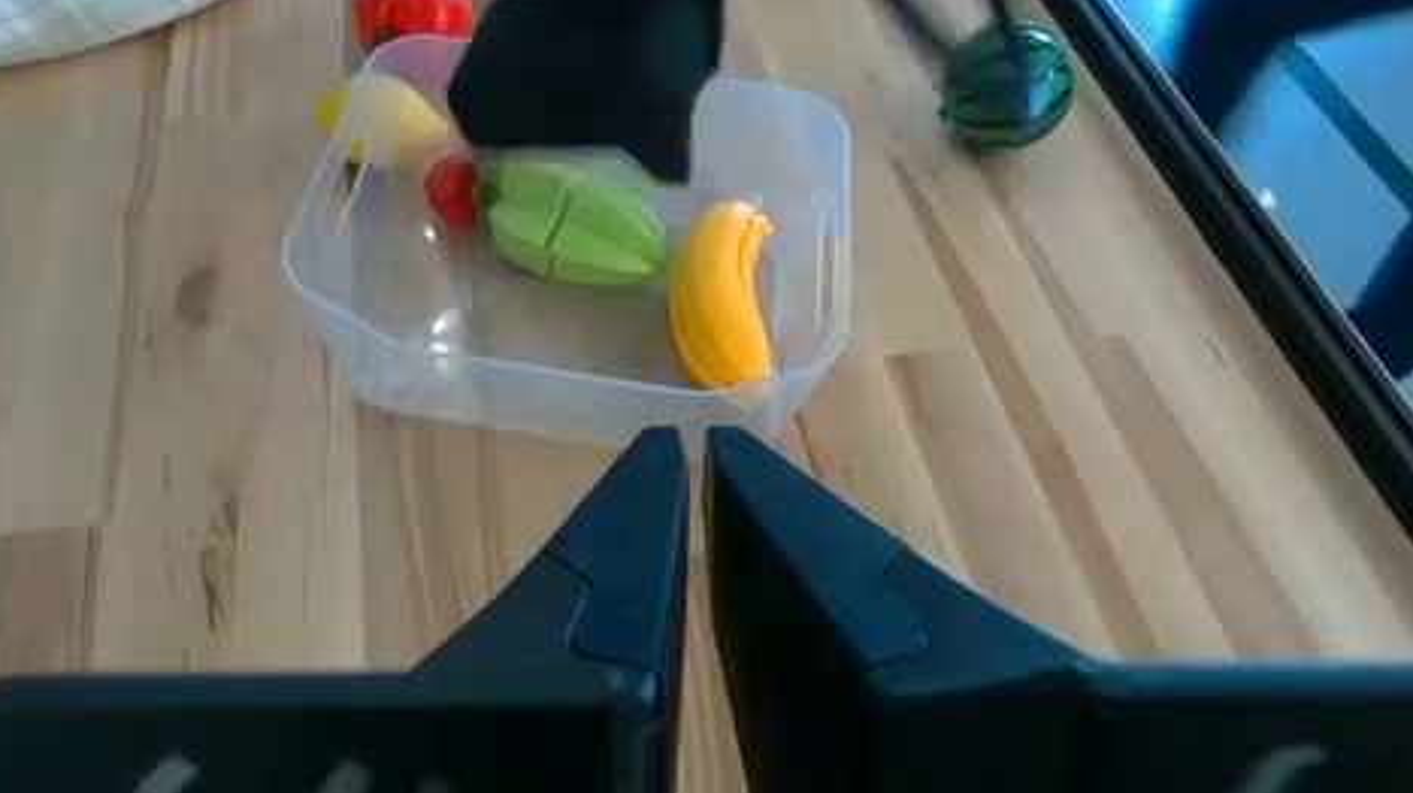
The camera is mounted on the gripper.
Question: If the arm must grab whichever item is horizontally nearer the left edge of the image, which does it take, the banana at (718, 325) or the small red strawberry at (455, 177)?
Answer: The small red strawberry

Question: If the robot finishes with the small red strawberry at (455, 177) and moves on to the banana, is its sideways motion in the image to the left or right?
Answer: Right

